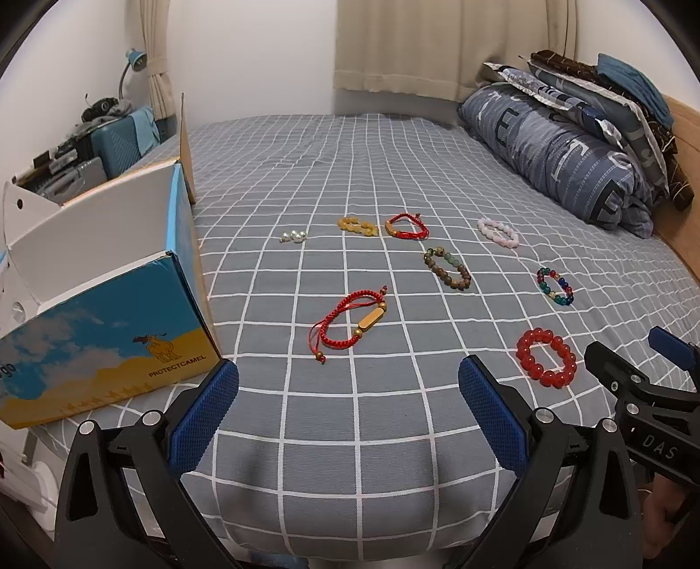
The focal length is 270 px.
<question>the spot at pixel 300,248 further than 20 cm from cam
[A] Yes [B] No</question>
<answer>[A] Yes</answer>
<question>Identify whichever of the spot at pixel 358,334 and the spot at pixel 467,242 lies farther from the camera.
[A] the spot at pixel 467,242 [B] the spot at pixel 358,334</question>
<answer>[A] the spot at pixel 467,242</answer>
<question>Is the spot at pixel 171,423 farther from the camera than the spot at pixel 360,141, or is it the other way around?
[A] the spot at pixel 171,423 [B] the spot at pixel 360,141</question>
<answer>[B] the spot at pixel 360,141</answer>
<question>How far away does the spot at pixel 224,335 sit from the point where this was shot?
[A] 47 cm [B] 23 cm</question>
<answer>[B] 23 cm</answer>
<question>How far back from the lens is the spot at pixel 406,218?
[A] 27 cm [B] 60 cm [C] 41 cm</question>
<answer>[C] 41 cm</answer>
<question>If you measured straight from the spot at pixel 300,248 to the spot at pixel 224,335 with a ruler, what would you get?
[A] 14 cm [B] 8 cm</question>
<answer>[A] 14 cm</answer>
